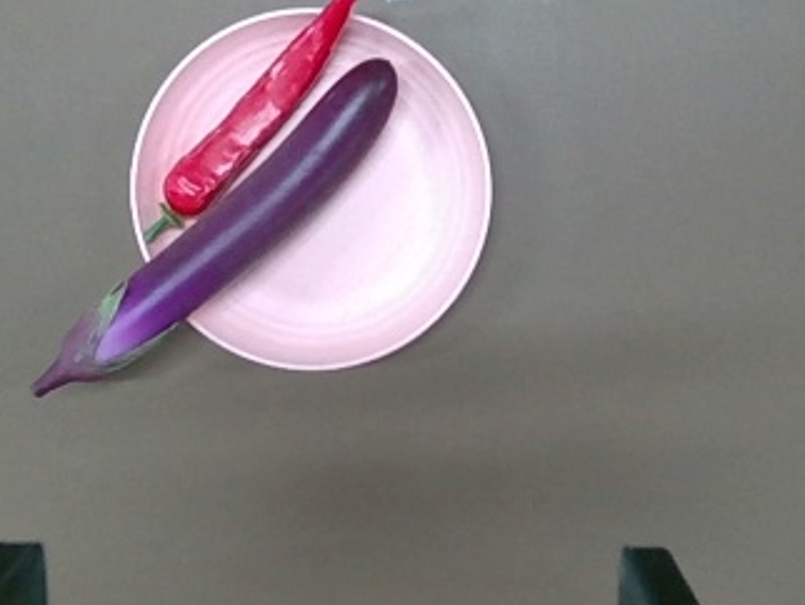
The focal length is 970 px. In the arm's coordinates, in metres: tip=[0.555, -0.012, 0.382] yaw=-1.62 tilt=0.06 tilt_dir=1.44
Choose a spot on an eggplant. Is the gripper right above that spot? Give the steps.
Eggplant: at (308, 166)
Going straight down, the gripper lands at: (418, 255)
Error right in the picture: about -0.054 m
Error up in the picture: about 0.053 m
Picture right, in the arm's axes = (cos(yaw), sin(yaw)) = (cos(-1.62), sin(-1.62)) = (-0.049, -0.999)
Picture up, in the arm's axes = (-sin(yaw), cos(yaw)) = (0.999, -0.049)
Move = error right * picture right + error up * picture up = -0.054 * (-0.049, -0.999) + 0.053 * (0.999, -0.049) = (0.056, 0.051) m
Goal = tip + move = (0.555, -0.012) + (0.056, 0.051) = (0.611, 0.039) m
Distance to move = sqrt(0.056^2 + 0.051^2) = 0.076 m
Lined up (within 0.02 m)? 0.076 >= 0.02, so no
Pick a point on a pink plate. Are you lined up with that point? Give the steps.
Pink plate: at (376, 266)
Going straight down, the gripper lands at: (418, 255)
Error right in the picture: about -0.024 m
Error up in the picture: about -0.005 m
Picture right, in the arm's axes = (cos(yaw), sin(yaw)) = (cos(-1.62), sin(-1.62)) = (-0.049, -0.999)
Picture up, in the arm's axes = (-sin(yaw), cos(yaw)) = (0.999, -0.049)
Move = error right * picture right + error up * picture up = -0.024 * (-0.049, -0.999) + (-0.005) * (0.999, -0.049) = (-0.004, 0.024) m
Goal = tip + move = (0.555, -0.012) + (-0.004, 0.024) = (0.551, 0.012) m
Distance to move = sqrt((-0.004)^2 + 0.024^2) = 0.024 m
Lined up (within 0.02 m)? 0.024 >= 0.02, so no
